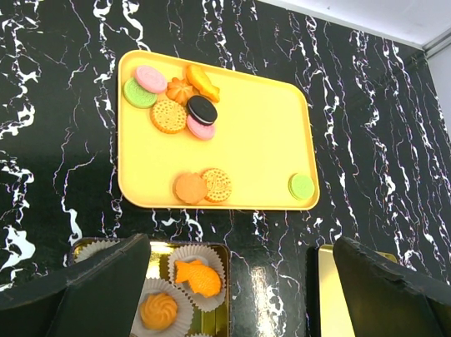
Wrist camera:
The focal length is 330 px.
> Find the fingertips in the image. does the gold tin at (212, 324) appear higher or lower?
lower
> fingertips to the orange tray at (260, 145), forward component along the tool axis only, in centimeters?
31.7 cm
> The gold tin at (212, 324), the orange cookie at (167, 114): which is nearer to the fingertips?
the gold tin
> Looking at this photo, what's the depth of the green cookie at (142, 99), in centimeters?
42.8 cm
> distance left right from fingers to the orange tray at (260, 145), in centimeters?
2.2 cm right
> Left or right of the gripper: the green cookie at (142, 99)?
left
